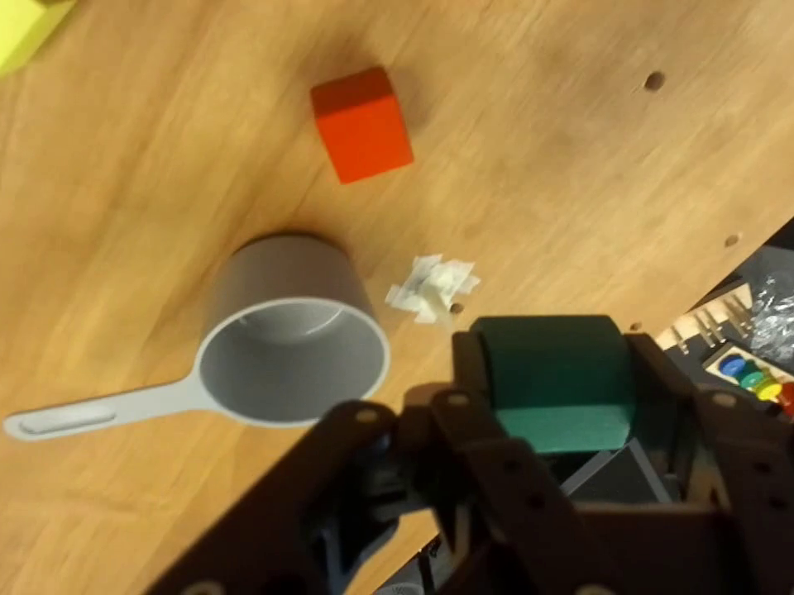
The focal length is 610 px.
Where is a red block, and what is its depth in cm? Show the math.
Location: (356, 102)
Edges: (346, 77), (376, 173)
Size in the image = √((376 - 346)² + (173 - 77)²) = 101 px
Real size ≈ 4.0 cm
Depth = focal length × real size / size in the image = 610 × 4.0 / 101 = 24.2 cm
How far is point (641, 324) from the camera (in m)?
0.407
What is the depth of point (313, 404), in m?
0.315
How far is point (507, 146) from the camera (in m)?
0.292
